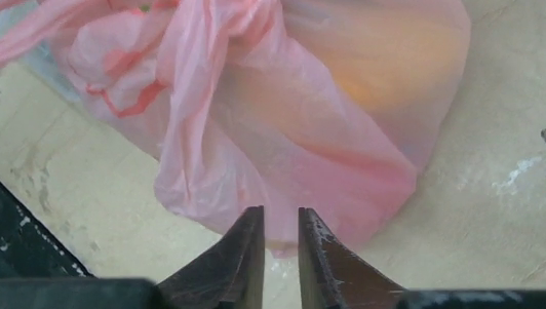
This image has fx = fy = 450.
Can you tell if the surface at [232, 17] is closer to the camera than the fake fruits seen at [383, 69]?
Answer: Yes.
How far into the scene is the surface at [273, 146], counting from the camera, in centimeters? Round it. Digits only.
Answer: 18
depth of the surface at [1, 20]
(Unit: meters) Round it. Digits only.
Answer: 0.44
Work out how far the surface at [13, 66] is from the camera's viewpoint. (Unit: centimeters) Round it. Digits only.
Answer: 43
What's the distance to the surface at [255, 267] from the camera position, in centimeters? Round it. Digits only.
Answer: 10
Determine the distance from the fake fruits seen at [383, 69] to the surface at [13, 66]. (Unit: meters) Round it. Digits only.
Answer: 0.38
